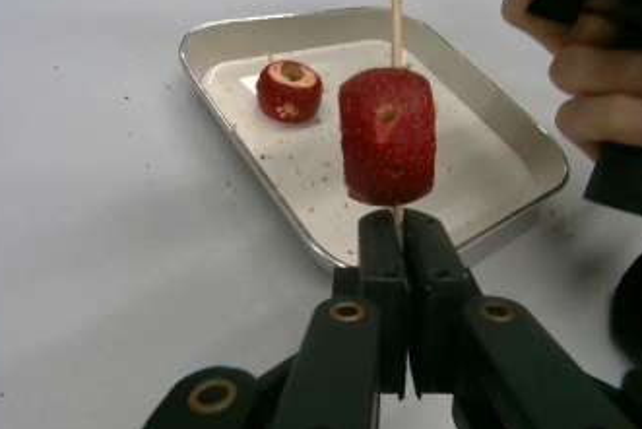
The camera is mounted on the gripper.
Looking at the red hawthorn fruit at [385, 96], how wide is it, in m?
0.019 metres
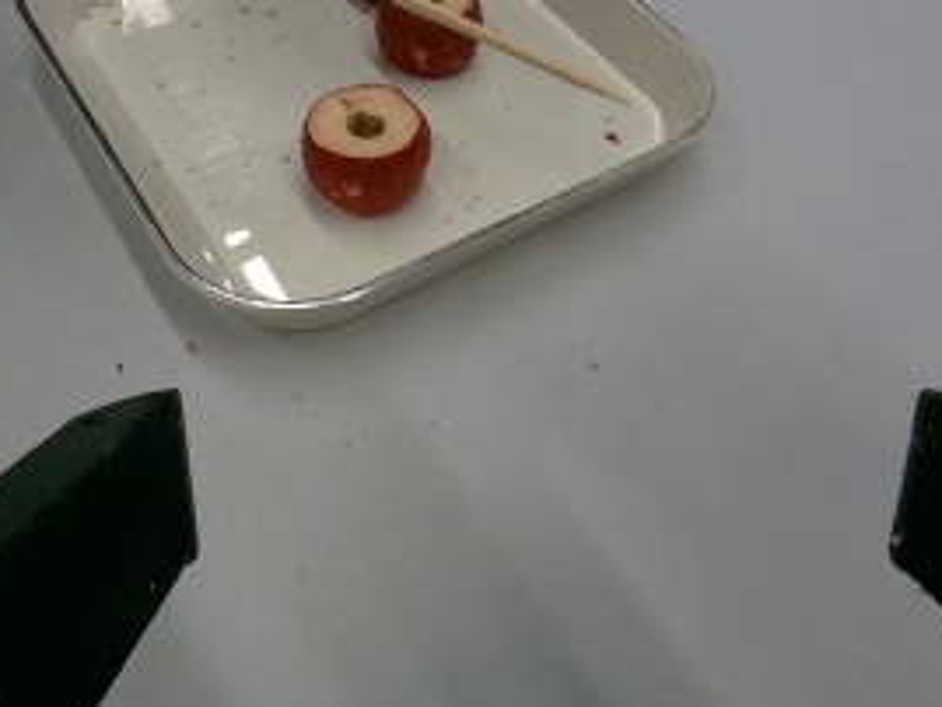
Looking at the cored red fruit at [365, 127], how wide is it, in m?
0.029 metres
